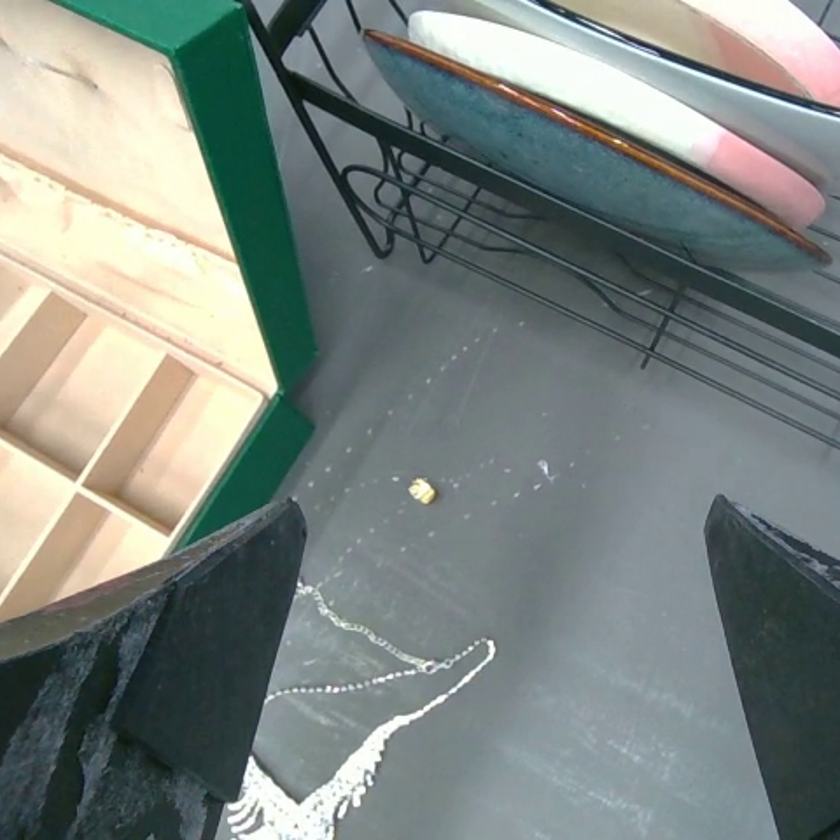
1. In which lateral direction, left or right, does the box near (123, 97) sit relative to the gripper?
left
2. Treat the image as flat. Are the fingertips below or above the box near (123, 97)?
below
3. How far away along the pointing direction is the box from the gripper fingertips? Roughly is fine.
approximately 158 mm
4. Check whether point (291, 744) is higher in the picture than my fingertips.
no
